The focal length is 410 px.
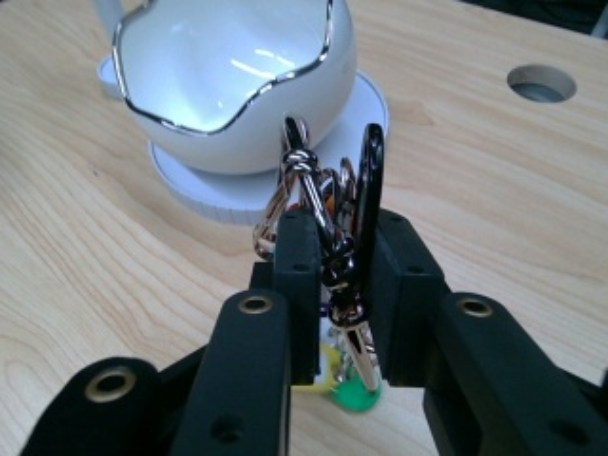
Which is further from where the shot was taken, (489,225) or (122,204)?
(122,204)

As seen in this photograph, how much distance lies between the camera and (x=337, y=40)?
0.657 ft

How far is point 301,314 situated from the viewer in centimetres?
7.8

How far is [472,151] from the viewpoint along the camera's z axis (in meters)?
0.278

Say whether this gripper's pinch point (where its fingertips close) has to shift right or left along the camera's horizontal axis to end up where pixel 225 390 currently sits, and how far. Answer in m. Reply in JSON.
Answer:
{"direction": "left", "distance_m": 0.019}

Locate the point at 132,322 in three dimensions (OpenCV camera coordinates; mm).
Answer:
(-93, 51, 223)

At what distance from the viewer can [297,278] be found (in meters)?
0.077

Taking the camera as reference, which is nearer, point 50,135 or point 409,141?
point 409,141

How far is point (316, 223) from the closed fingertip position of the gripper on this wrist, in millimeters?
13

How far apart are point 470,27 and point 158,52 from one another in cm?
27.3

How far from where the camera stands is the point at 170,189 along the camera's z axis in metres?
0.268

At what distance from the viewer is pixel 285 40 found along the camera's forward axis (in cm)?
27.6

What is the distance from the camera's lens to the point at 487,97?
12.18 inches

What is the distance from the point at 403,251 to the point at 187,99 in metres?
0.222

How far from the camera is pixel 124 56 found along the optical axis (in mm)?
232

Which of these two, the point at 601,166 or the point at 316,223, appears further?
the point at 601,166

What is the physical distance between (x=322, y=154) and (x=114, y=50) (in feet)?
0.437

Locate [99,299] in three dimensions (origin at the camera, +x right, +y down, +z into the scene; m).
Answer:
(-0.115, 0.040, 0.233)

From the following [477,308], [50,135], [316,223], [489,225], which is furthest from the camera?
[50,135]

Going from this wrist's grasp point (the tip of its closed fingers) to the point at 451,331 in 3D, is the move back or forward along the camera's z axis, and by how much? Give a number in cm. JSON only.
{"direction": "back", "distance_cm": 4.5}

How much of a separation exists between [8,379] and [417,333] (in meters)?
0.224

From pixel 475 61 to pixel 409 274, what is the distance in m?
0.323

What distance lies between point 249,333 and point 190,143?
163 millimetres

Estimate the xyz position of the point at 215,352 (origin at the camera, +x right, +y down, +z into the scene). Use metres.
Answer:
(-0.013, 0.018, 0.061)

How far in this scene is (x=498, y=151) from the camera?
27.6cm

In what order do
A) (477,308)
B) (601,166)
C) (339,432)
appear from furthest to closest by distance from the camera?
(601,166) > (339,432) > (477,308)

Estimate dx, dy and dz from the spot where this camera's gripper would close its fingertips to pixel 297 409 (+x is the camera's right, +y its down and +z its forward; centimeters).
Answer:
(-1.2, 7.7, 7.8)
